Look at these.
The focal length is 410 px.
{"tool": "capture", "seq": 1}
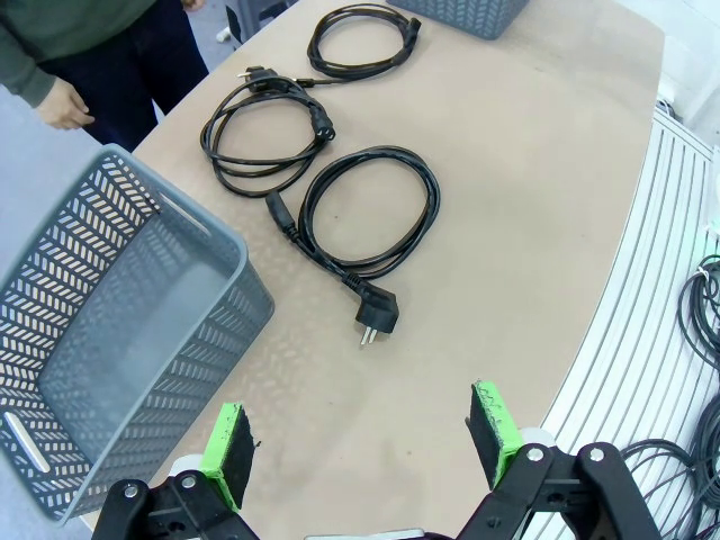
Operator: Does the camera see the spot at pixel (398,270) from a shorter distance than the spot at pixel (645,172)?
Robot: yes
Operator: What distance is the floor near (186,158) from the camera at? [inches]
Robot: approx. 18.5 inches
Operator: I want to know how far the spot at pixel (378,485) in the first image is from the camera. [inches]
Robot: approx. 13.4 inches
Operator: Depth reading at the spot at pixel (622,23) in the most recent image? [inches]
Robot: approx. 21.2 inches
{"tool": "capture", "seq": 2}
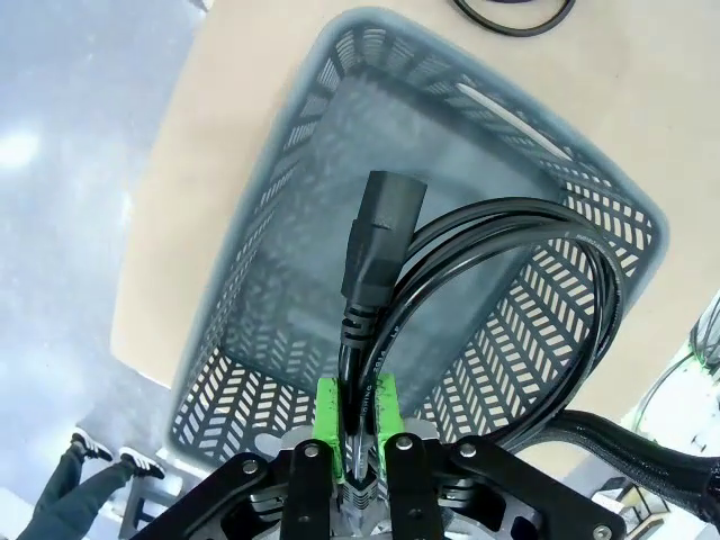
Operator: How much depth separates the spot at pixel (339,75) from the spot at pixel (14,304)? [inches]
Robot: approx. 38.6 inches
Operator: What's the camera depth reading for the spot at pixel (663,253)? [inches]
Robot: approx. 7.6 inches
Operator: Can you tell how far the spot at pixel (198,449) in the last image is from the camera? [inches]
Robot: approx. 10.3 inches
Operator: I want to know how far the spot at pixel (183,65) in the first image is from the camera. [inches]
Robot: approx. 31.8 inches
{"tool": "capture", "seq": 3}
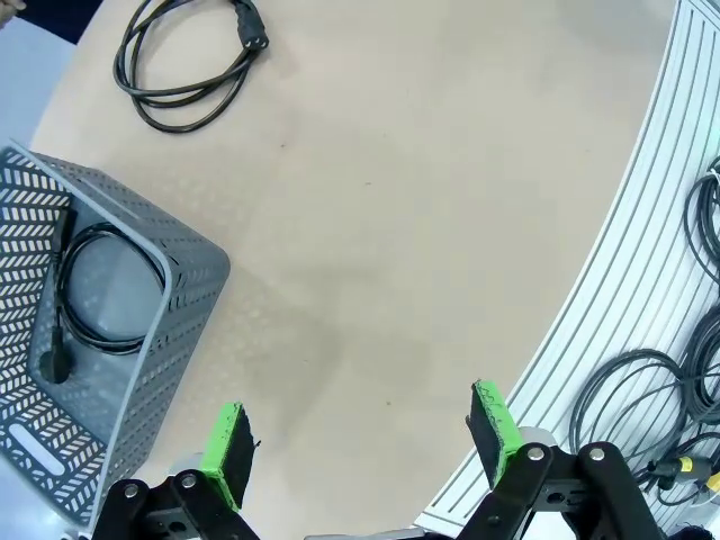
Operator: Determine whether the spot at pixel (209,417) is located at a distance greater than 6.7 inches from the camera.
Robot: yes
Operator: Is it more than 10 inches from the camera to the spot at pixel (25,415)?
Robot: yes
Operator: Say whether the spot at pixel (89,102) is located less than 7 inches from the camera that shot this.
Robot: no
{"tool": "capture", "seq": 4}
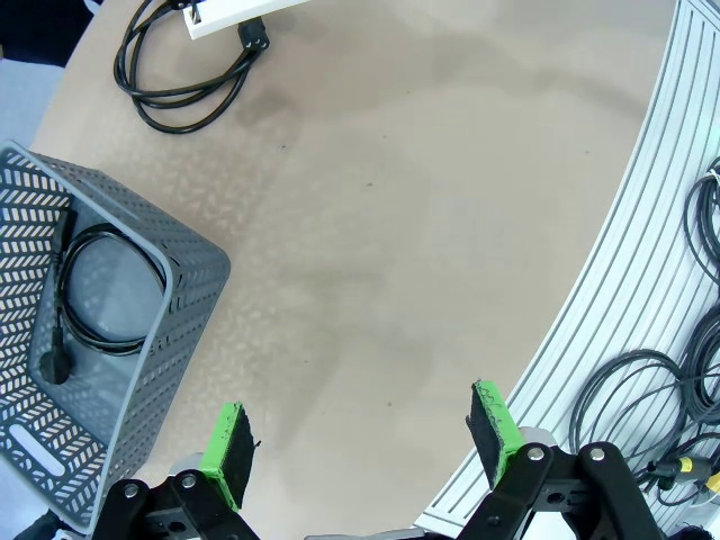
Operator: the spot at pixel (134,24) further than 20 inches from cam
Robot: no
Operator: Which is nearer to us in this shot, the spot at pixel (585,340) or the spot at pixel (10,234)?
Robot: the spot at pixel (10,234)
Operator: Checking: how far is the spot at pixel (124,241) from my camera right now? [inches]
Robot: approx. 13.6 inches
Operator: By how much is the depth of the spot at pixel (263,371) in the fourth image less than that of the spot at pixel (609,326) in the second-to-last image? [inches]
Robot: 4.6 inches
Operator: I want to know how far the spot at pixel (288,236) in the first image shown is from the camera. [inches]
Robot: approx. 16.2 inches
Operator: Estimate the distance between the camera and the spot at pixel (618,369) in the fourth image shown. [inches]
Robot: approx. 19.0 inches
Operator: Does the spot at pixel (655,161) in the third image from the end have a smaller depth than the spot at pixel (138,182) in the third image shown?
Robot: yes
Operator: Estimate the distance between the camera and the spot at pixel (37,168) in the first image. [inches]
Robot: approx. 59.3 inches
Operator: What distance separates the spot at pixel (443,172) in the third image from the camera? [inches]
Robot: approx. 13.2 inches
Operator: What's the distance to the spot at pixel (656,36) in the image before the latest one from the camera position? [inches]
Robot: approx. 11.8 inches
